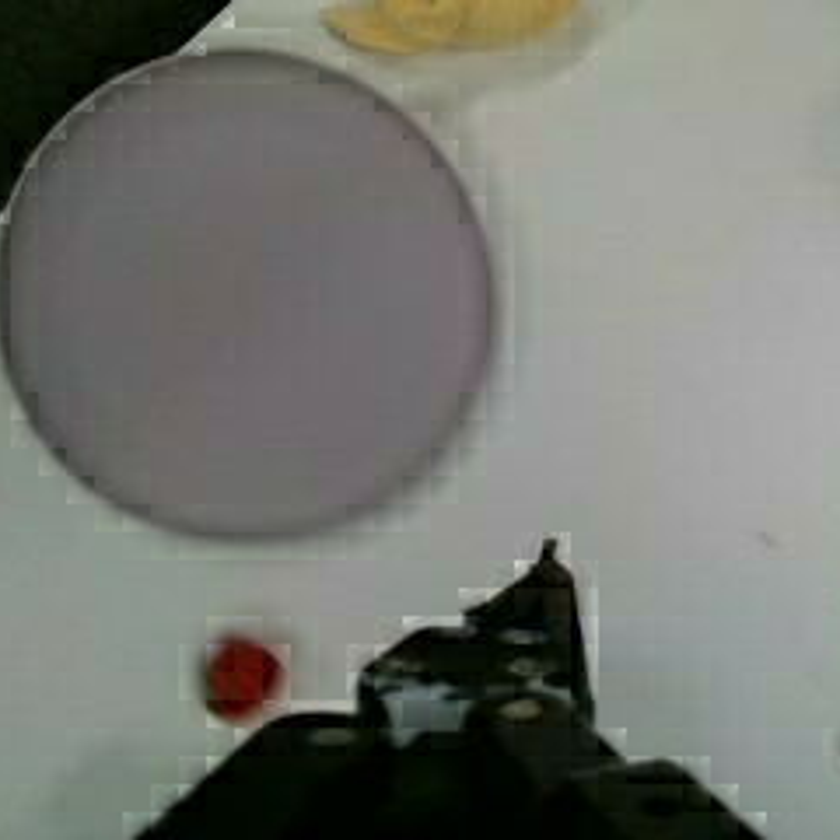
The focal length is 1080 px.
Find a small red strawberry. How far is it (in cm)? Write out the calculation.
Location: (239, 673)
Edge pixels: (207, 707), (266, 648)
Size in pixels = √((266 − 207)² + (707 − 648)²) = 83 px
Real size ≈ 4.3 cm
Distance from the camera = focal length × real size ÷ size in pixels = 1080 × 4.3 ÷ 83 = 56.0 cm
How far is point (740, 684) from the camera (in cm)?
56.4
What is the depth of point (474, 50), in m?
0.567
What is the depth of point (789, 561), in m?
0.568
